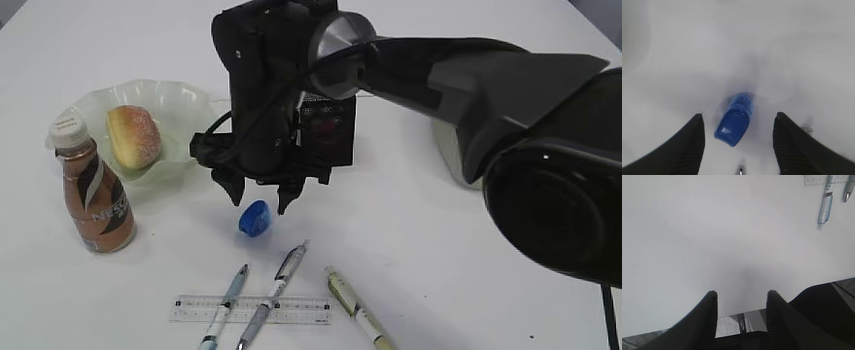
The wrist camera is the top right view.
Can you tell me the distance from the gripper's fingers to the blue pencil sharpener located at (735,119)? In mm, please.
~4 mm
